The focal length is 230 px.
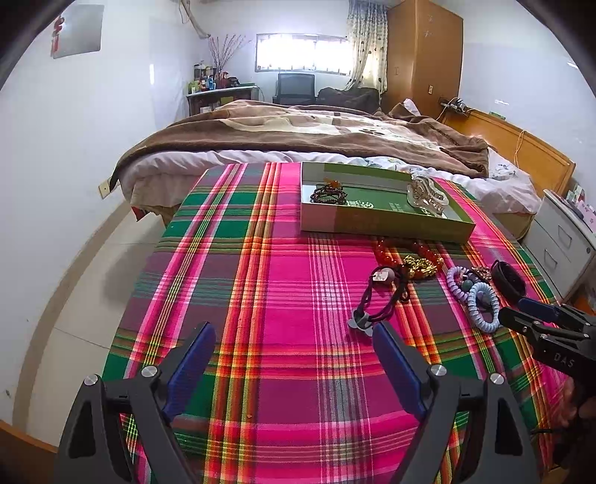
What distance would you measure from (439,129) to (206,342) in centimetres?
184.3

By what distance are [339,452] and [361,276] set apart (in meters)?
0.154

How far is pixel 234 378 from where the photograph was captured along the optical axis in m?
0.137

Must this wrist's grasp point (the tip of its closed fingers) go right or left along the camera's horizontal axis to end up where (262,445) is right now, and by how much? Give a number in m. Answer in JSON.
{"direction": "left", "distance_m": 0.019}

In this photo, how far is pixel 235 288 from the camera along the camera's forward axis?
196 mm

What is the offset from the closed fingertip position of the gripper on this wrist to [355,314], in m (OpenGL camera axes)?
(0.047, -0.007, -0.040)

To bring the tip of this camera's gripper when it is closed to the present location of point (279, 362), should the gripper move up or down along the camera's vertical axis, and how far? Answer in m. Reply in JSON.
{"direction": "down", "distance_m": 0.036}

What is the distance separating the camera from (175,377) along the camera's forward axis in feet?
0.218

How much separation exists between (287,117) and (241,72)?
196.3 cm

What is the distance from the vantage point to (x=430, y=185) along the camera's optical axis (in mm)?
314

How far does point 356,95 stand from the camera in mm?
1964

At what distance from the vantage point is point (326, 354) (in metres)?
0.152

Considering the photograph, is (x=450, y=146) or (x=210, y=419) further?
(x=450, y=146)

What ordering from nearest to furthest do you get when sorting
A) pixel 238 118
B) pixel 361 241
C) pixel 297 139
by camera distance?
1. pixel 361 241
2. pixel 297 139
3. pixel 238 118

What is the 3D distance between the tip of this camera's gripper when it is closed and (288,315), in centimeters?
4.9

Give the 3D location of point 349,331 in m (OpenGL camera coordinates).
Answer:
(0.042, -0.055, -0.168)

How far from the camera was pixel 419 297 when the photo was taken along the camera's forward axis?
19.4 centimetres

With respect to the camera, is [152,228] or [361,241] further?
[152,228]

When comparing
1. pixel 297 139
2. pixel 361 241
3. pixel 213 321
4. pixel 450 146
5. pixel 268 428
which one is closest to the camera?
pixel 268 428

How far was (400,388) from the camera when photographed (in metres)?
0.076

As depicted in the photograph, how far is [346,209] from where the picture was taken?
23.7 centimetres

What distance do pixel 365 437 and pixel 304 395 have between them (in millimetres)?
51

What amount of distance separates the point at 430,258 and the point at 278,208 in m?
0.200

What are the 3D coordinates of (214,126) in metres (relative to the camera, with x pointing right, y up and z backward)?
(-0.299, 0.499, -0.705)

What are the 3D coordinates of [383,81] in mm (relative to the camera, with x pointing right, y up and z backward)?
(1014, 2071, -1901)

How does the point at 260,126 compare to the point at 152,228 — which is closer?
the point at 260,126

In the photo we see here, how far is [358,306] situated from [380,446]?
0.357 feet
